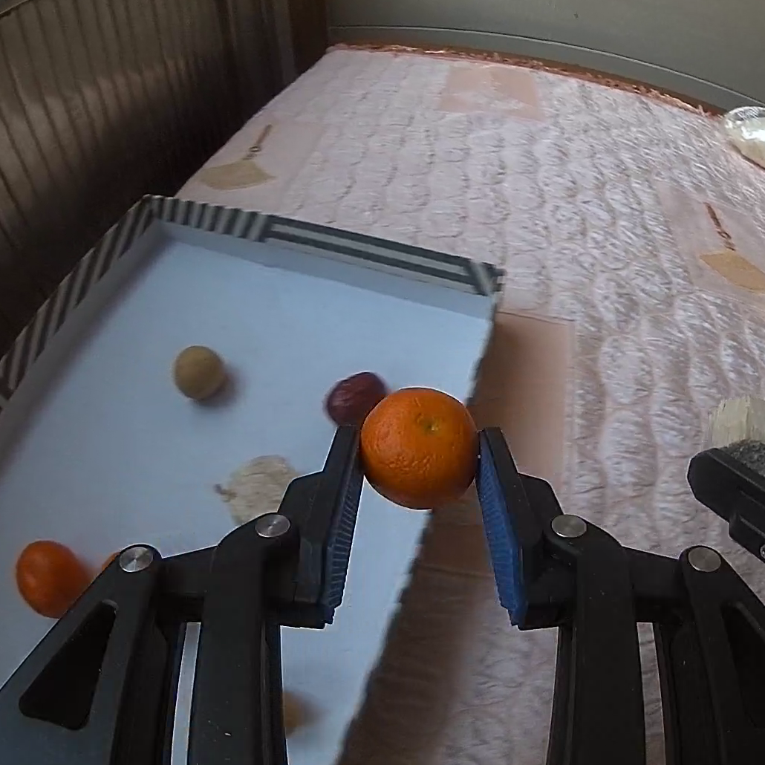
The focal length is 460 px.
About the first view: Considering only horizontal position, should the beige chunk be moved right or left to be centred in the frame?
right
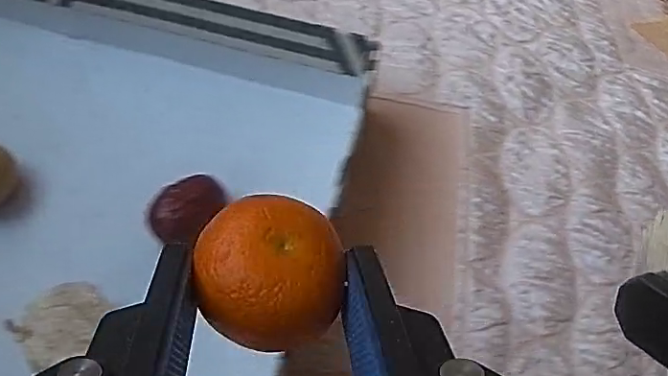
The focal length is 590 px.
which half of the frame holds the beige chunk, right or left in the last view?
left
